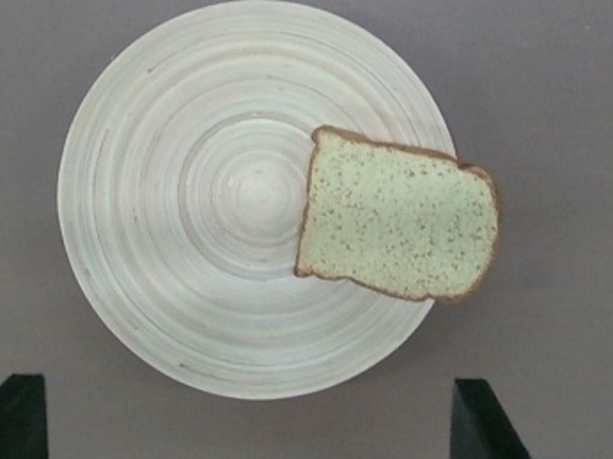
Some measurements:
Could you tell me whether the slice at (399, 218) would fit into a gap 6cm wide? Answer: No
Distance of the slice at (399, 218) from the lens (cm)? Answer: 49.6cm
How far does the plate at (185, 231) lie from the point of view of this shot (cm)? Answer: 54.0cm
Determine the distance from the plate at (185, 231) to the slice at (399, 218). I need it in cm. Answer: 16.8cm
